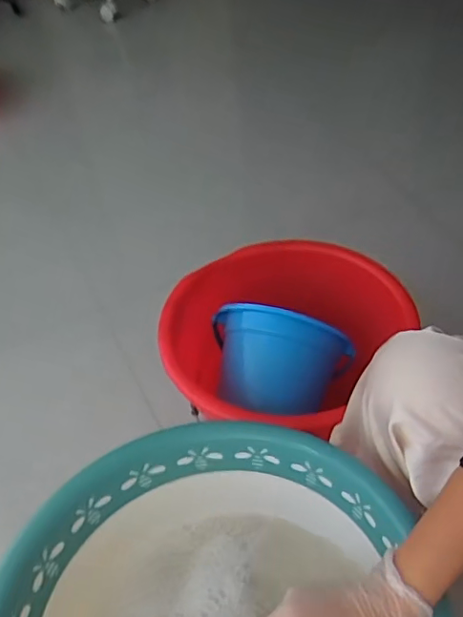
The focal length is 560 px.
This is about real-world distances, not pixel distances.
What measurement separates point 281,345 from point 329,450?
263 millimetres

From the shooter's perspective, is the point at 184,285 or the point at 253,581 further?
the point at 184,285

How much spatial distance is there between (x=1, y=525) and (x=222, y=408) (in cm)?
184.0

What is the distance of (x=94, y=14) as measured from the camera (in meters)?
2.289

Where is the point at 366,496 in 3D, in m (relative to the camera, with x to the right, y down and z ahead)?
(0.123, 0.173, 0.476)

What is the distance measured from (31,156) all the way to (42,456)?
1.162m

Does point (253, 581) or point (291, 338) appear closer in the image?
point (253, 581)

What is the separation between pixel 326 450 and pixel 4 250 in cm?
176.7

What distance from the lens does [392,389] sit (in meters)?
0.465

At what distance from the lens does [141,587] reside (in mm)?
543

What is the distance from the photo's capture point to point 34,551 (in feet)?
1.545

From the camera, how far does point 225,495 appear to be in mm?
595

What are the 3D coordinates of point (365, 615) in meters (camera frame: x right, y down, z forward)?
(0.090, 0.210, 0.340)

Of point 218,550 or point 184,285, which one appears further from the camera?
point 184,285

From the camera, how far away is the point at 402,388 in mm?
459

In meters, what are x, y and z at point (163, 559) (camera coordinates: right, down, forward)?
(-0.072, 0.267, 0.560)

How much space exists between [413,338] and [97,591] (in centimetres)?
40.4

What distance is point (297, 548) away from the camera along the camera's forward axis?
54.5 cm

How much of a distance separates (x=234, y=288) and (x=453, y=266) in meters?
0.991

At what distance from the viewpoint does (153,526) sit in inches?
23.15

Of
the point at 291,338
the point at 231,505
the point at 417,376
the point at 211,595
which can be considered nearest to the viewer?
the point at 417,376

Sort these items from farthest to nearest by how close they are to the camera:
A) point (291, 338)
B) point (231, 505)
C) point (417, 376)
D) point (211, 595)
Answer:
point (291, 338) → point (231, 505) → point (211, 595) → point (417, 376)

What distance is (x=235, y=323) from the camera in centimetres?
80.1
